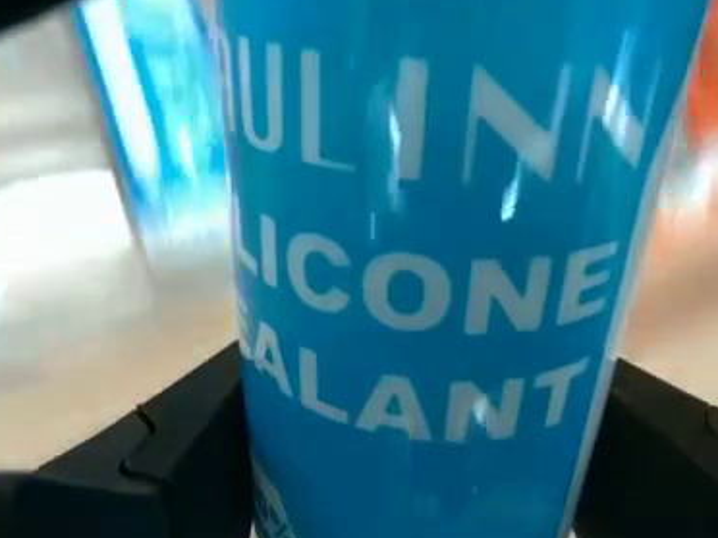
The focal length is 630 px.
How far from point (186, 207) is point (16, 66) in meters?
0.09

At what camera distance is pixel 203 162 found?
0.891 ft

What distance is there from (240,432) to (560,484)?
0.04 meters

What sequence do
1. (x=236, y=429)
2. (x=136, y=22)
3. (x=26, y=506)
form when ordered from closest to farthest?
(x=26, y=506) → (x=236, y=429) → (x=136, y=22)

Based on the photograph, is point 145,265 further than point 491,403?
Yes

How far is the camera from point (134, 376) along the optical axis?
0.833 feet

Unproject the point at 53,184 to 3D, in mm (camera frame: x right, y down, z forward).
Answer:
(-123, -34, 248)

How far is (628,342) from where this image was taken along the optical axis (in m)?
0.35

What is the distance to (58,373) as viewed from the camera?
24.3cm

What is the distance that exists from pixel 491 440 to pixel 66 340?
0.22 m

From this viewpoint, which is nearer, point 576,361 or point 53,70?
point 576,361

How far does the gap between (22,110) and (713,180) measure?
1.051 feet

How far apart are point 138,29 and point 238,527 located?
0.24 m

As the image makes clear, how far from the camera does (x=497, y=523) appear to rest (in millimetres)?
71

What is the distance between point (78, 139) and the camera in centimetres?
25.3

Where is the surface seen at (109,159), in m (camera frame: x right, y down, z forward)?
(-0.104, -0.046, 0.257)

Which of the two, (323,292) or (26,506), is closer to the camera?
(26,506)

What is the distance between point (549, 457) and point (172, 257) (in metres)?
0.22

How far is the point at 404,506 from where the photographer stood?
0.07 meters

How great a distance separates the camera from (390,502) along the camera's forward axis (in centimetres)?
6.9

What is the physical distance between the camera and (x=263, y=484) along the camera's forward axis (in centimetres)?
8.0

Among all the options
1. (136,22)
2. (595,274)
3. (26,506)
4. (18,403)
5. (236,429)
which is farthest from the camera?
(136,22)

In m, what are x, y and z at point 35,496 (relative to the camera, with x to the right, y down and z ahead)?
(-0.021, 0.015, 0.041)
